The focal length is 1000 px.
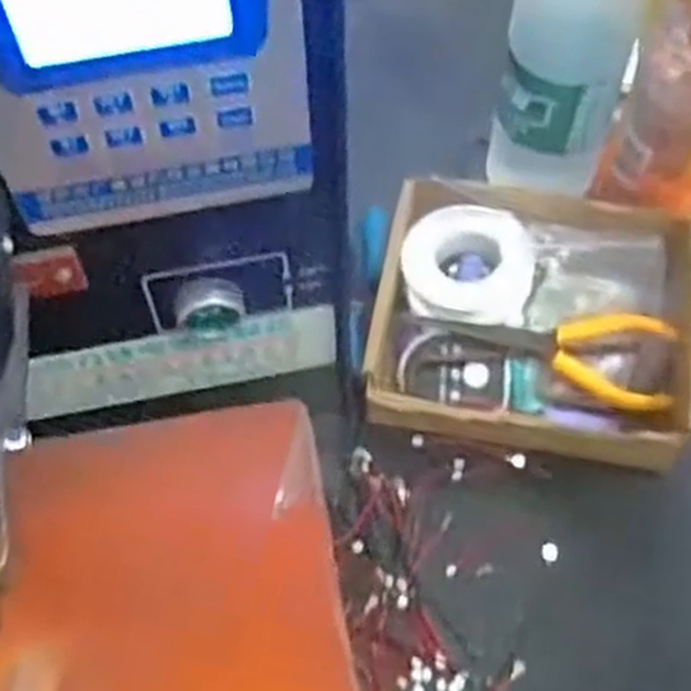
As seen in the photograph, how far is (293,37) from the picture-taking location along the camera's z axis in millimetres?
319

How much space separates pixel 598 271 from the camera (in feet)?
1.802

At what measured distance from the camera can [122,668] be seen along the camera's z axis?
392 mm

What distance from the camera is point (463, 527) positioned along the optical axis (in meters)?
0.518

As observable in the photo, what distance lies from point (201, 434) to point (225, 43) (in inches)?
7.05

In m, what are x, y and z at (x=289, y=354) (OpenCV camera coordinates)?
(-0.027, 0.004, 0.484)

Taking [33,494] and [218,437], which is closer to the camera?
[33,494]

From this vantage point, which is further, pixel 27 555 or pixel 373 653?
pixel 373 653

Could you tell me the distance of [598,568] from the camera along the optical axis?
1.663ft

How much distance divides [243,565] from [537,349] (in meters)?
0.199

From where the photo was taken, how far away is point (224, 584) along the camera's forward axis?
1.378 ft

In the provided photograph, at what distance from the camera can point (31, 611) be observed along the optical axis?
0.381m

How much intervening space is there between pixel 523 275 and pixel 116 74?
29.1 cm

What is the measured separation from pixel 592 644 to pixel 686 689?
1.82 inches

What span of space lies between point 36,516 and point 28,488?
11mm

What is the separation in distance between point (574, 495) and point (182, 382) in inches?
8.37

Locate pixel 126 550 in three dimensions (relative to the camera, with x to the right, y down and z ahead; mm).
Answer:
(-90, 84, 409)

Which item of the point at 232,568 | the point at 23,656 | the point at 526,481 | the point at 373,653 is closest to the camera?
the point at 23,656

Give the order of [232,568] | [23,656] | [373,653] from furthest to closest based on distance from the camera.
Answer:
1. [373,653]
2. [232,568]
3. [23,656]

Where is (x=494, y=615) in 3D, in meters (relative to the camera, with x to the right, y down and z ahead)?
(0.074, 0.134, 0.496)

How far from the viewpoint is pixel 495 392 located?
0.532 meters

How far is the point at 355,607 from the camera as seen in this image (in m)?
0.494
